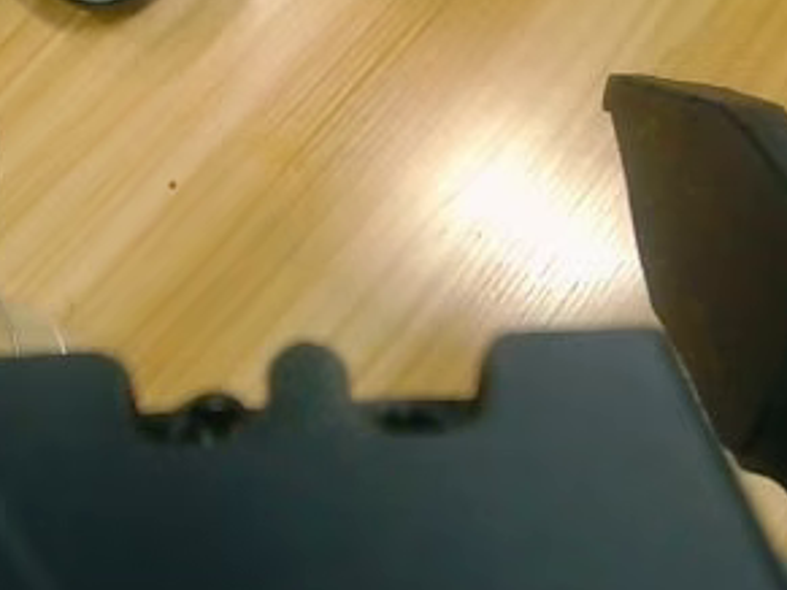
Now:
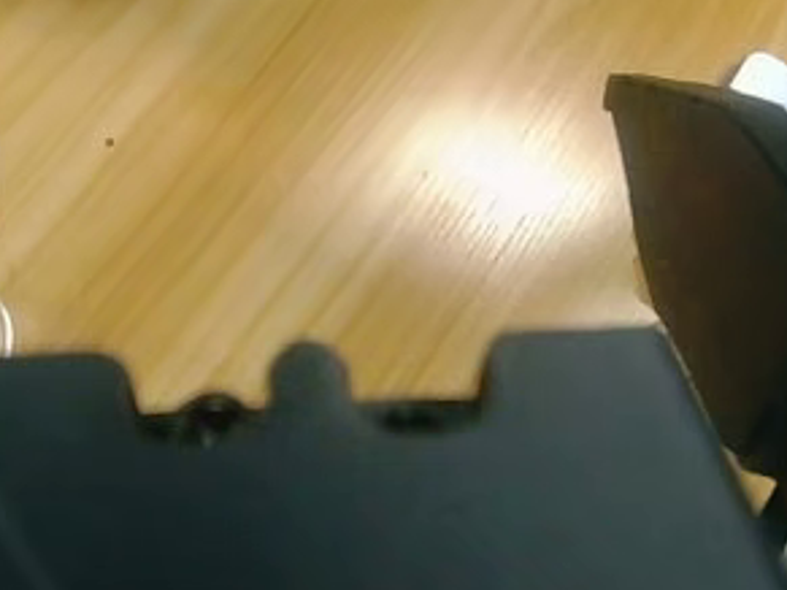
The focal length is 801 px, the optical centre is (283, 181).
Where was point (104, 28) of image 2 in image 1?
[174, 74]
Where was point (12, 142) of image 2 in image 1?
[77, 179]
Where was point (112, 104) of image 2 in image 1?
[177, 148]
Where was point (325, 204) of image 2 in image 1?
[380, 258]
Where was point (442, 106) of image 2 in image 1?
[499, 169]
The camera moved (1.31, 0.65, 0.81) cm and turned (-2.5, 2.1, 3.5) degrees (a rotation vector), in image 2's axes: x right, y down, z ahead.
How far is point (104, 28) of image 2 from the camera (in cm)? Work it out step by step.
Same point in image 1: (174, 74)
Lens distortion: small
With the camera's turn undone = (174, 74) rotated by (2.5, -2.1, -3.5) degrees = (136, 45)
Parallax in x = 136 - 104 = 32 px
Pixels from centre = 136 - 283 = -147 px
Depth = (focal length · move right - pixels from centre · move ahead) / parallax = (801 · 1.31 - (-147) · 0.81) / 32 = (1049.31 - (-119.07)) / 32 = 1168.38 / 32 = 36.5 cm
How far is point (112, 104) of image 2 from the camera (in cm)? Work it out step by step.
Same point in image 1: (177, 148)
Lens distortion: small
With the camera's turn undone = (177, 148) rotated by (2.5, -2.1, -3.5) degrees = (144, 120)
Parallax in x = 144 - 112 = 32 px
Pixels from centre = 144 - 283 = -139 px
Depth = (focal length · move right - pixels from centre · move ahead) / parallax = (801 · 1.31 - (-139) · 0.81) / 32 = (1049.31 - (-112.59)) / 32 = 1161.9 / 32 = 36.3 cm
